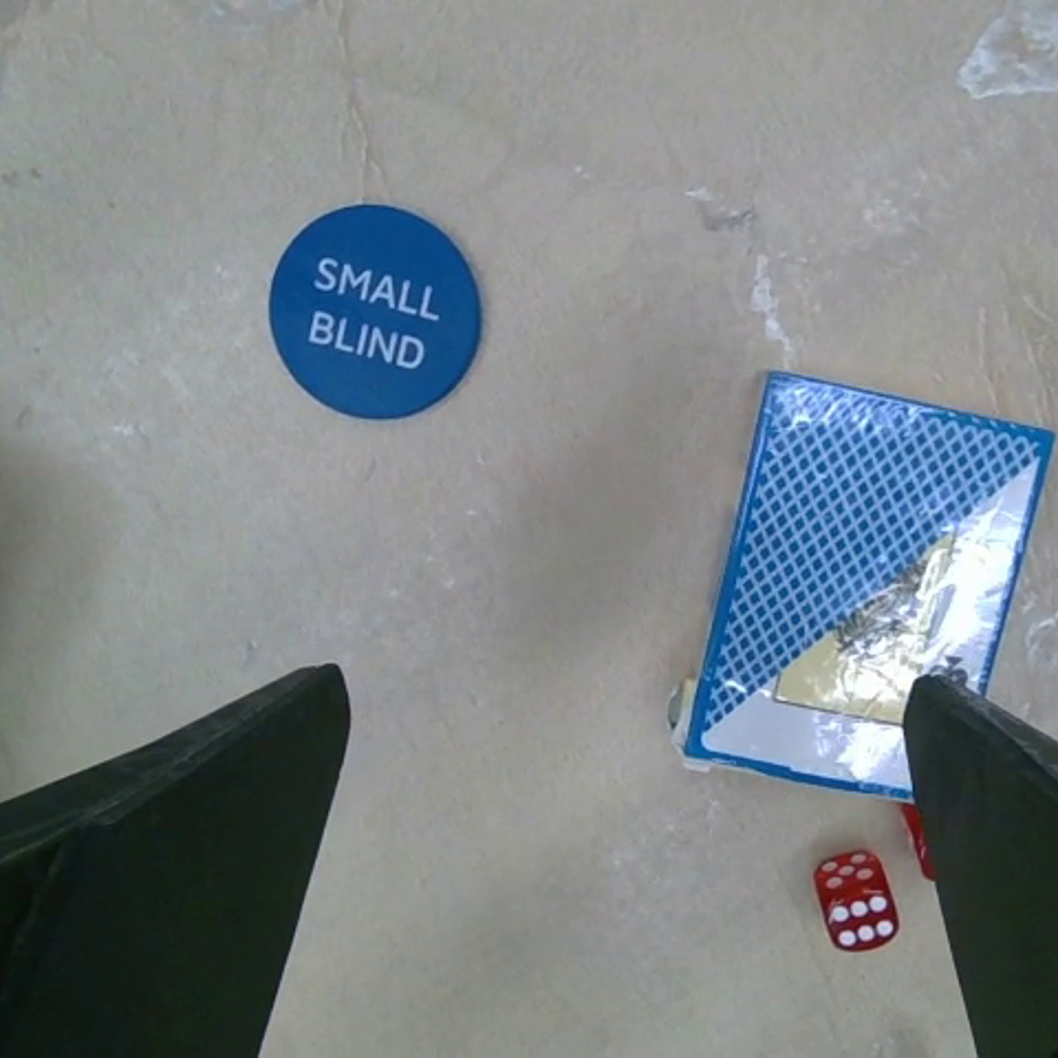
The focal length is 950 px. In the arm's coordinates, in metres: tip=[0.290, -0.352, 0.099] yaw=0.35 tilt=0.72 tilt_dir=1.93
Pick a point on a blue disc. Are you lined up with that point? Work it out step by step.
Blue disc: at (375, 309)
Going straight down, the gripper lands at: (642, 591)
Gap right in the picture ≈ -0.061 m
Gap up in the picture ≈ 0.066 m
Picture right, in the arm's axes = (cos(yaw), sin(yaw)) = (cos(0.35), sin(0.35)) = (0.939, 0.343)
Picture up, in the arm's axes = (-sin(yaw), cos(yaw)) = (-0.343, 0.939)
Move = gap right × picture right + gap up × picture up = -0.061 × (0.939, 0.343) + 0.066 × (-0.343, 0.939) = (-0.080, 0.041) m
Target = tip + move = (0.290, -0.352) + (-0.080, 0.041) = (0.210, -0.311) m
Distance to move = √((-0.080)² + 0.041²) = 0.090 m
Lined up (within 0.02 m)? 0.090 ≥ 0.02, so no
